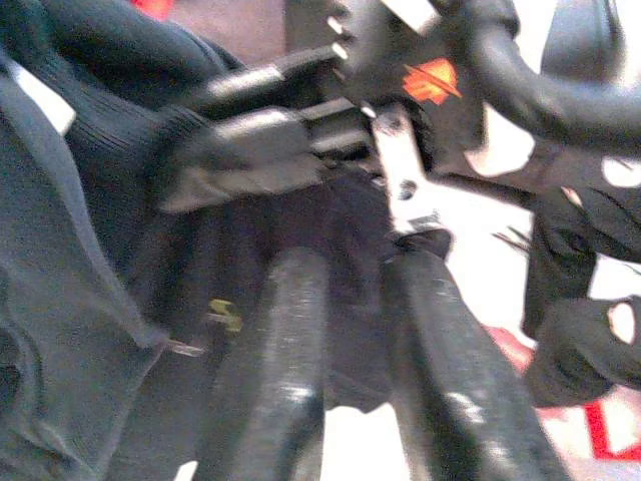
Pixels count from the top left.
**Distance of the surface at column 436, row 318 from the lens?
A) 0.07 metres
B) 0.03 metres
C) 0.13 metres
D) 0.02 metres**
A

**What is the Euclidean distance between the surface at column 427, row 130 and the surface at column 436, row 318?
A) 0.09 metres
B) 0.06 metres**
B

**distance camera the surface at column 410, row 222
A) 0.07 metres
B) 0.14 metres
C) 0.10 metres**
C

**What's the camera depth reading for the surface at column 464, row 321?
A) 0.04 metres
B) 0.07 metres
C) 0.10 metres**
B

